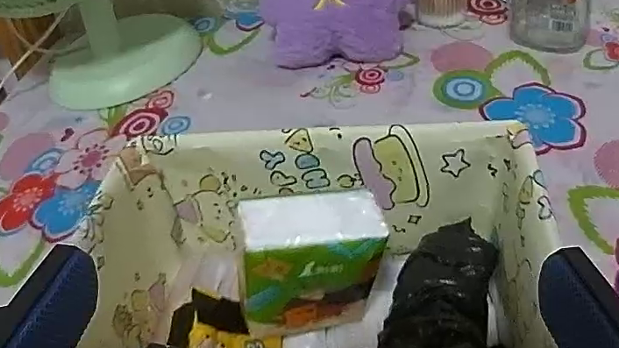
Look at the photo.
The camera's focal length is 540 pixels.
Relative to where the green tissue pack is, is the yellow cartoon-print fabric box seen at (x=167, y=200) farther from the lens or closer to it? farther
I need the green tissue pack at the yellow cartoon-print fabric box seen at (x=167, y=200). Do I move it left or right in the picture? left
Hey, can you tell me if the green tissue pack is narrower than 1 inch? no
